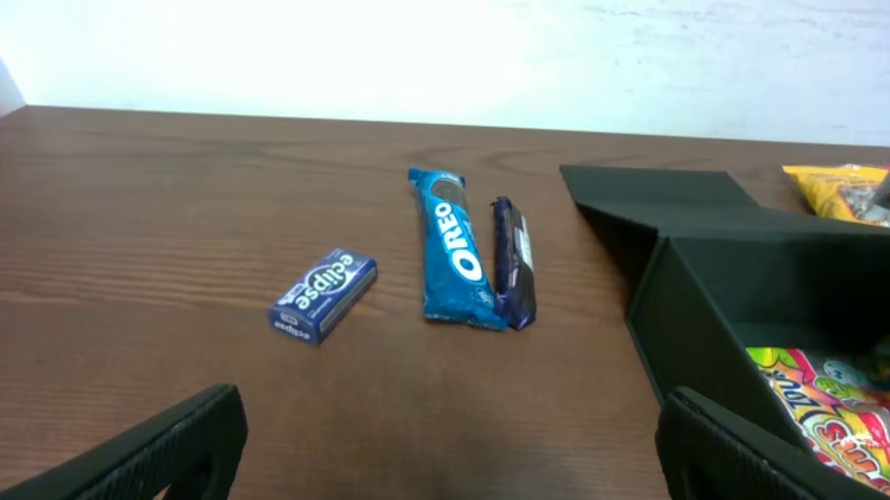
**Question:** Quick one: depth of the small blue Eclipse gum packet at <308, 311>? (Unit: centimetres) No need to be exact. Write numbers in words.
**Answer:** twenty-nine centimetres

**Question:** Is the blue Oreo packet at <459, 299> still farther away than 8 centimetres along the line the tool tip is pointing? (Y/N)
**Answer:** Y

**Question:** Looking at the image, how far left or right of the fingertips is the small blue Eclipse gum packet at <308, 311>? (Unit: centimetres) No need to be exact. Write numbers in words.
**Answer:** left nine centimetres

